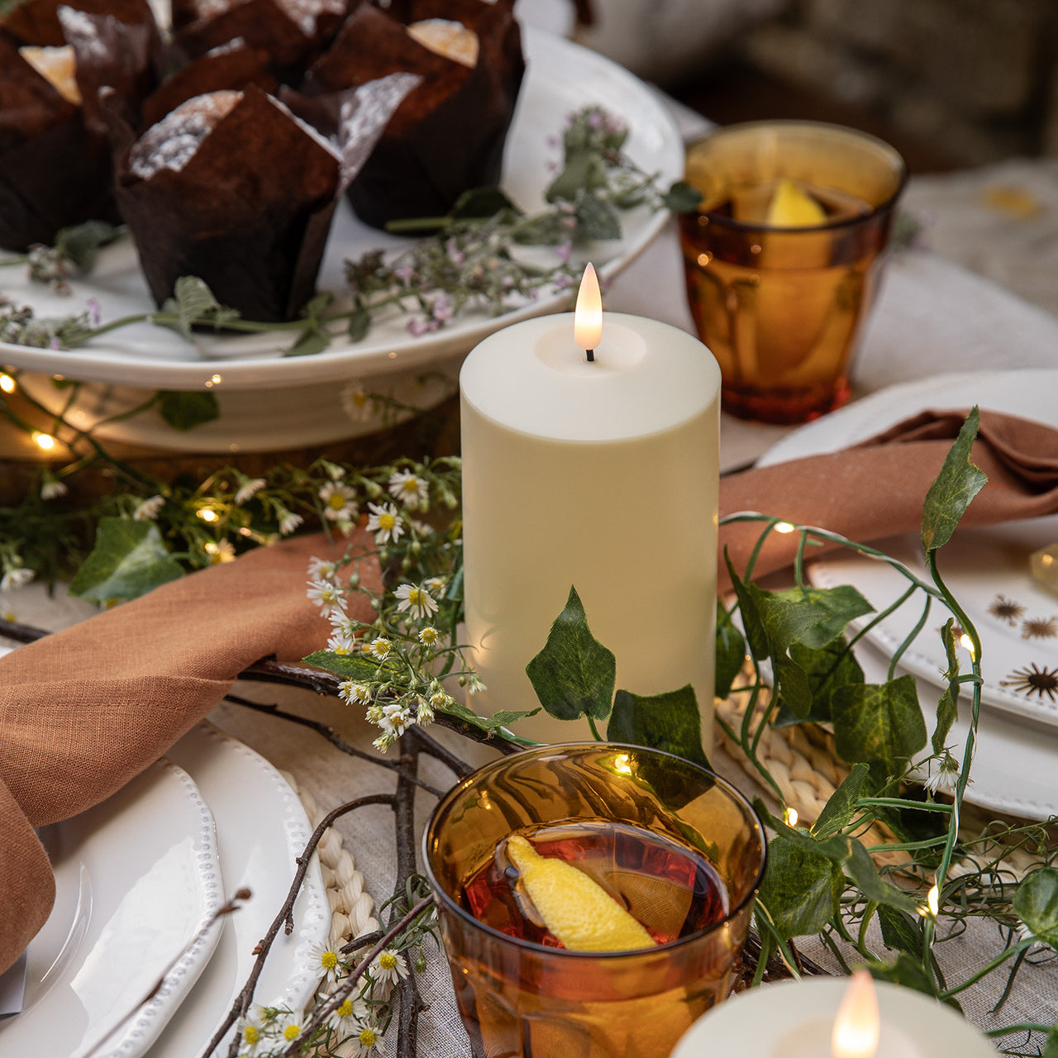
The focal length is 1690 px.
Question: Distance of the cream pillar candle @ (x=589, y=503) from camera < 30 centimetres?
a) Yes
b) No
Answer: b

Question: Give me the depth of the lemon twist garnish @ (x=574, y=903).
a) 45 centimetres
b) 76 centimetres
Answer: a

Question: Say whether the candle flame @ (x=588, y=312) is located less than 64 centimetres from the camera that shot this.
a) No
b) Yes
Answer: b

Question: Which one's nearer, the dark brown muffin wrapper @ (x=248, y=204) or point (x=469, y=127)?
a) the dark brown muffin wrapper @ (x=248, y=204)
b) point (x=469, y=127)
Answer: a

